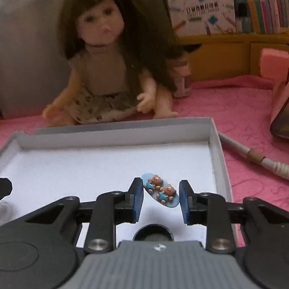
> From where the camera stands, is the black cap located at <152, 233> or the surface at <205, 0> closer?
black cap located at <152, 233>
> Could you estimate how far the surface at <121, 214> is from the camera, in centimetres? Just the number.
9.6
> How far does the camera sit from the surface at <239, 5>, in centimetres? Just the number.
28.8
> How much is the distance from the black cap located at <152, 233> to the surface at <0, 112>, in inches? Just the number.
18.5
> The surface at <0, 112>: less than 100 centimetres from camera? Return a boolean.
True
